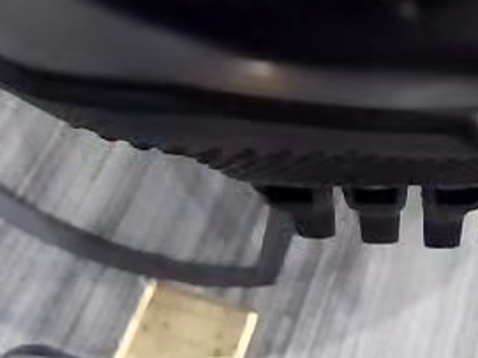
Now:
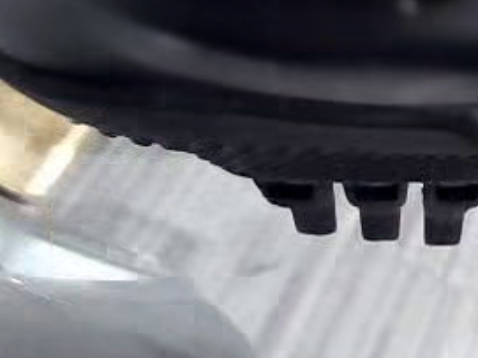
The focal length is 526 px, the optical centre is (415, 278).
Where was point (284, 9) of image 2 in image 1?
on the gripper
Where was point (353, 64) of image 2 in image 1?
on the gripper
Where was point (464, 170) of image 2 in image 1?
on the gripper
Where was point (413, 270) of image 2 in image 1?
out of view
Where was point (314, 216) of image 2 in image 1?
on the gripper
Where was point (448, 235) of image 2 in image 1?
on the gripper
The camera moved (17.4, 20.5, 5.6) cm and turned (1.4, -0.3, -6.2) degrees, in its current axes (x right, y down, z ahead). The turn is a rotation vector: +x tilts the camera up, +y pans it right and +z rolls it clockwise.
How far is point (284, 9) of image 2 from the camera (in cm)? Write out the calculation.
In image 1: it moves with the camera, so can't triangulate
Estimated depth ≈ 4.7 cm
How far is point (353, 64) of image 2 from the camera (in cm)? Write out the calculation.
In image 1: it moves with the camera, so can't triangulate
Estimated depth ≈ 5.1 cm
